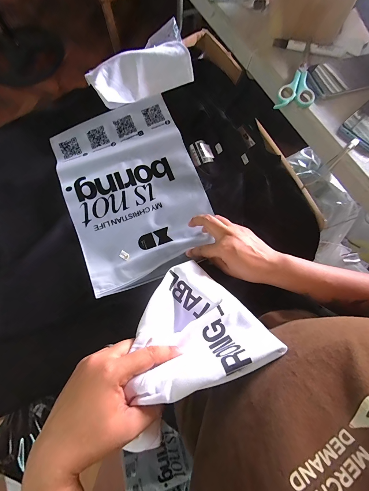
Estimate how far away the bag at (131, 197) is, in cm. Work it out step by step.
Endpoints: (107, 112), (161, 277)
True span ≈ 32.0 cm
Span in the image = sqrt((161 - 107)^2 + (277 - 112)^2) = 174 px
Focal length ≈ 230 px
Depth = focal length * true span / span in the image = 230 * 32.0 / 174 = 42.3 cm
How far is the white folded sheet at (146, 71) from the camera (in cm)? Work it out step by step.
Endpoints: (87, 83), (188, 49)
True span ≈ 20.9 cm
Span in the image = sqrt((188 - 87)^2 + (83 - 49)^2) = 107 px
Depth = focal length * true span / span in the image = 230 * 20.9 / 107 = 44.9 cm
